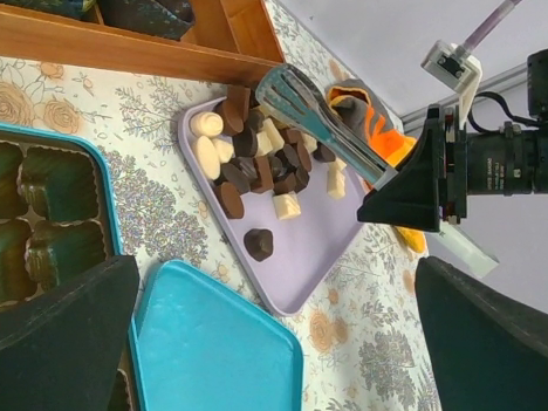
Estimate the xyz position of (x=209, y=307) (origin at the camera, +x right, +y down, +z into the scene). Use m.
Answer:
(-0.053, 0.083, 0.412)

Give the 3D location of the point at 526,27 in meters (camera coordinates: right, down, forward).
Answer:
(0.430, -0.303, 0.841)

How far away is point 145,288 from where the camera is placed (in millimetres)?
372

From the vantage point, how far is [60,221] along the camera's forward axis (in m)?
0.29

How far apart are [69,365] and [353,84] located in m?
0.73

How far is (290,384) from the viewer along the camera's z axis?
0.46 m

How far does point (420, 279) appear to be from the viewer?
147 millimetres

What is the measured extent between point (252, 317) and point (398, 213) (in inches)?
6.48

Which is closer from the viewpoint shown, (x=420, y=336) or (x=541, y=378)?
(x=541, y=378)

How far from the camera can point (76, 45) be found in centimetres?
35.8

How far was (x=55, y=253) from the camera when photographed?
302 millimetres

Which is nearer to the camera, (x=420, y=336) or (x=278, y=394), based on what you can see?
(x=278, y=394)

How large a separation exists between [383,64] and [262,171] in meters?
0.51

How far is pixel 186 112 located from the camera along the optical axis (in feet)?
1.50

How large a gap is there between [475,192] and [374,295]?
0.26 metres

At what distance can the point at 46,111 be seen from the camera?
13.96 inches

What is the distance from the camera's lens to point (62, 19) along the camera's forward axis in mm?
328

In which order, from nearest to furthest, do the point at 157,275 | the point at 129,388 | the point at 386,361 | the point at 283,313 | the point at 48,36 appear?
the point at 129,388, the point at 48,36, the point at 157,275, the point at 283,313, the point at 386,361

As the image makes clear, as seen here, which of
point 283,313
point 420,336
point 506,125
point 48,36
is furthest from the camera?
point 420,336

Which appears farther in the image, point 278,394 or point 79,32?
point 278,394

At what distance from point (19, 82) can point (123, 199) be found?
10.7cm

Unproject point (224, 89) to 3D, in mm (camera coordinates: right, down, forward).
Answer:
(-53, -124, 540)

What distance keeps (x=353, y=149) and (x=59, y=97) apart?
25.5 cm
